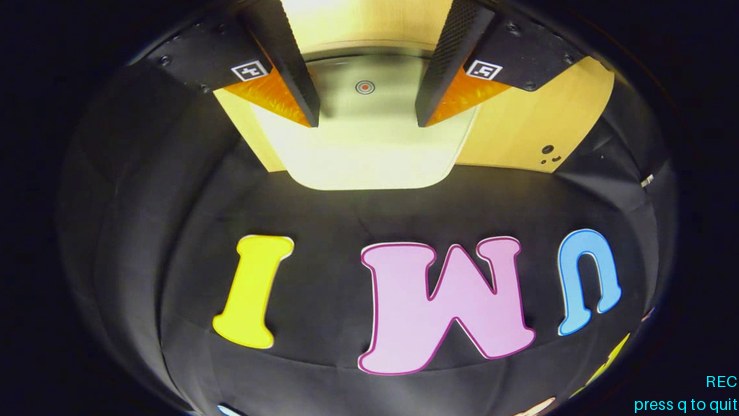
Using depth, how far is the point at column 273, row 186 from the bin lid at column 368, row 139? I get 18.1 in.
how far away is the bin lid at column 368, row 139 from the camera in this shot 7.5 in from the camera.
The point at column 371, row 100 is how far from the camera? The point at column 371, row 100 sits about 5.8 in away.
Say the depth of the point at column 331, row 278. The depth is 14.7 in.
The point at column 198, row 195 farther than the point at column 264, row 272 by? It's 5.6 in farther away.
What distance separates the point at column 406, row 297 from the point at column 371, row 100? My estimate is 13.4 in.
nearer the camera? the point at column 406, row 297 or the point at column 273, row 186 Going with the point at column 406, row 297.
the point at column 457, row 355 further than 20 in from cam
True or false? False
